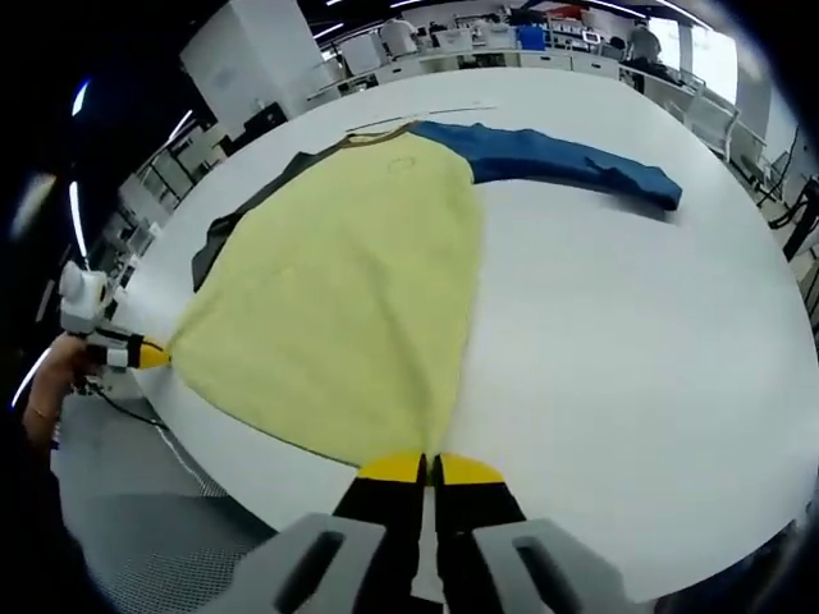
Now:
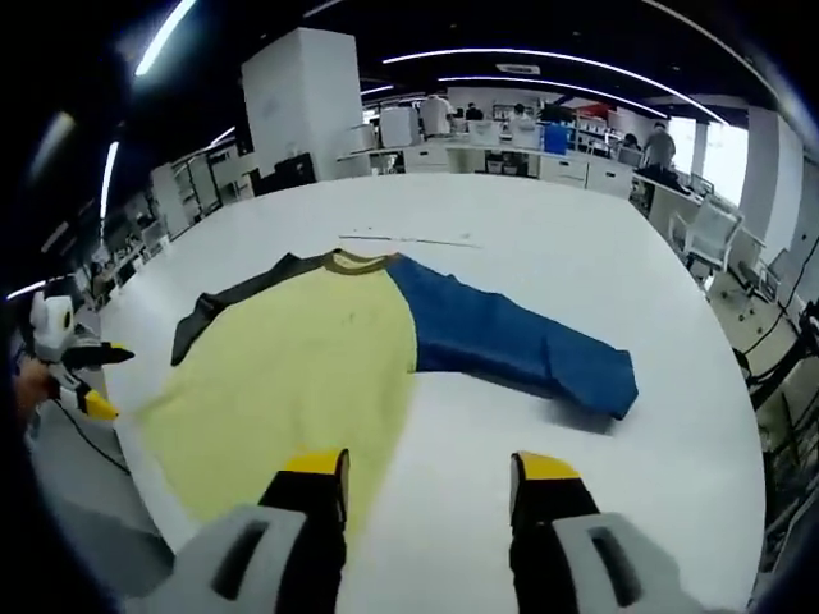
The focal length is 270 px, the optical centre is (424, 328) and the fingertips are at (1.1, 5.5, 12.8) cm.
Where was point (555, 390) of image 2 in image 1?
[611, 184]
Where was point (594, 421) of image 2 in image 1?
[650, 211]
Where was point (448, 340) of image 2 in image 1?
[499, 155]
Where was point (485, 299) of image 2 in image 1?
[517, 134]
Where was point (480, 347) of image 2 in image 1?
[530, 158]
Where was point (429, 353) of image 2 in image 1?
[485, 165]
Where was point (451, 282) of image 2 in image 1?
[478, 128]
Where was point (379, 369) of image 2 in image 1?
[438, 192]
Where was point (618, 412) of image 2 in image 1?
[673, 200]
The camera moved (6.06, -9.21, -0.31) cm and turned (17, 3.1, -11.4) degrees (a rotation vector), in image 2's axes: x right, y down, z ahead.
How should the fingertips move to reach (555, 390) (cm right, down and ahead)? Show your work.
Match in image 1: (611, 184)
Lens distortion: too large to triangulate
Depth by eye ≈ 20.9 cm
Right of the camera ≈ 11.3 cm
Down from the camera ≈ 5.4 cm
Offset = (right, down, depth) - fingertips = (11.3, 5.4, 20.9) - (1.1, 5.5, 12.8) = (10.2, -0.1, 8.1) cm
Would the fingertips close on that exact spot? no
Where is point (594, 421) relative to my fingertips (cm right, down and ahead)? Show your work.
Match in image 1: (650, 211)
Lens distortion: too large to triangulate
Depth by eye ≈ 18.9 cm
Right of the camera ≈ 14.6 cm
Down from the camera ≈ 8.0 cm
Offset = (right, down, depth) - fingertips = (14.6, 8.0, 18.9) - (1.1, 5.5, 12.8) = (13.5, 2.5, 6.1) cm
Would the fingertips close on that exact spot? no
